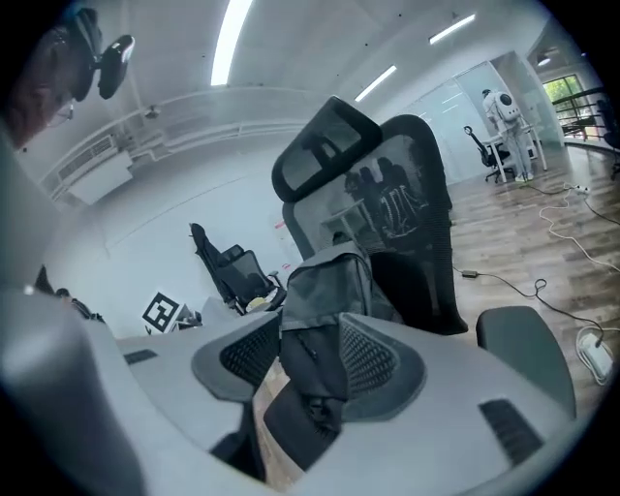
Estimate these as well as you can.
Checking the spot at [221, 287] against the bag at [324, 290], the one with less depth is the bag at [324, 290].
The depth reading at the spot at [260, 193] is 2.36 m.
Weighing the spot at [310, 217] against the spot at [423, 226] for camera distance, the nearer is the spot at [423, 226].
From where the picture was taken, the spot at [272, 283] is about 1.81 m away.
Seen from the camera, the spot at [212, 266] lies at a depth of 1.59 m.
